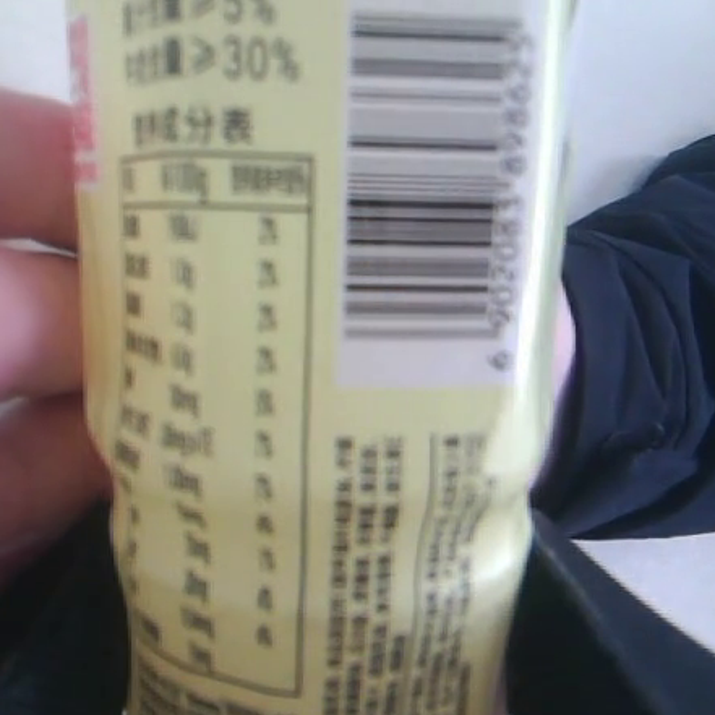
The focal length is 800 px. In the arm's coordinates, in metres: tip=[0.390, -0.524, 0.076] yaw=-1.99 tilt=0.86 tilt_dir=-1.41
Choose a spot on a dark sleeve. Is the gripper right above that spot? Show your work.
Dark sleeve: pixel (678, 355)
Spot straight below the gripper: (52, 510)
Gap right in the image ≈ 0.164 m
Gap up in the image ≈ 0.040 m
Image right, in the arm's axes = (cos(yaw), sin(yaw)) = (cos(-1.99), sin(-1.99)) = (-0.407, -0.913)
Image up, in the arm's axes = (-sin(yaw), cos(yaw)) = (0.913, -0.407)
Move = gap right · image right + gap up · image up = 0.164 · (-0.407, -0.913) + 0.040 · (0.913, -0.407) = (-0.030, -0.166) m
Goal = tip + move = (0.390, -0.524) + (-0.030, -0.166) = (0.360, -0.690) m
Length of the move = √((-0.030)² + (-0.166)²) = 0.169 m
Lined up (within 0.02 m)? 0.169 ≥ 0.02, so no
